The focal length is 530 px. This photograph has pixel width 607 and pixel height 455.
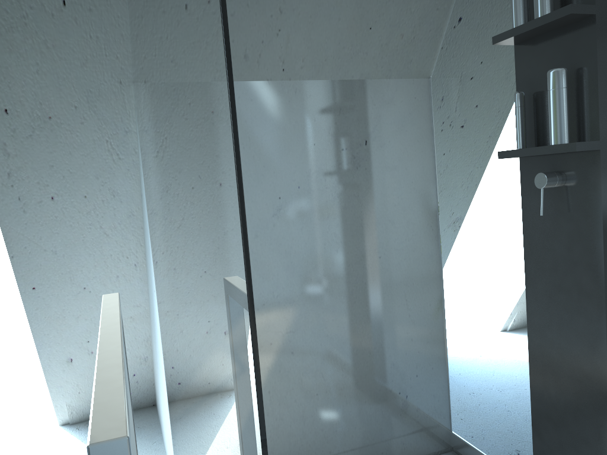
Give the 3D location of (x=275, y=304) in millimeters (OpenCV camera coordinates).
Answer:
(-92, 252, 1709)

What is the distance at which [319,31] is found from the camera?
1611 millimetres

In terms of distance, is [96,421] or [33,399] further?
[33,399]

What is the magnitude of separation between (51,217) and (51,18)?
651 millimetres

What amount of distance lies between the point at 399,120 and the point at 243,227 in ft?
4.97

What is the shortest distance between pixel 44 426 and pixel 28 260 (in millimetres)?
1076

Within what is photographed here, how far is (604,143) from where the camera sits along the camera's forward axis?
3.87 feet

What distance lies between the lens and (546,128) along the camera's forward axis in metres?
1.31

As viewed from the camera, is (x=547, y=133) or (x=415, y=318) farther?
(x=415, y=318)

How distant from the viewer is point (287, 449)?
1752mm

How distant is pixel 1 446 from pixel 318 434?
1.48 metres

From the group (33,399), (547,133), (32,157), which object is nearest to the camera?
(547,133)

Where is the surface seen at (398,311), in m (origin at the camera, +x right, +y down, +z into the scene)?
(0.34, 0.30, 1.87)

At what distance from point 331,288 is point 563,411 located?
2.50 ft

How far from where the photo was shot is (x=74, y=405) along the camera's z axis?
2.39 metres

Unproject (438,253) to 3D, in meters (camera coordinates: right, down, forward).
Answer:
(0.49, 0.10, 1.91)

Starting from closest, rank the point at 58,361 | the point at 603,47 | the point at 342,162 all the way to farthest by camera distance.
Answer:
1. the point at 603,47
2. the point at 342,162
3. the point at 58,361

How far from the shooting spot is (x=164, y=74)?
78 cm

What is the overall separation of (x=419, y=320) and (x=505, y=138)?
0.72 metres

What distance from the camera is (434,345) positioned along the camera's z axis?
1.93 m

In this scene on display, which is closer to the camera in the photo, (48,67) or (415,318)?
(48,67)

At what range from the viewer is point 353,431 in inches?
72.2

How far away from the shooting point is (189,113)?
1.94 ft
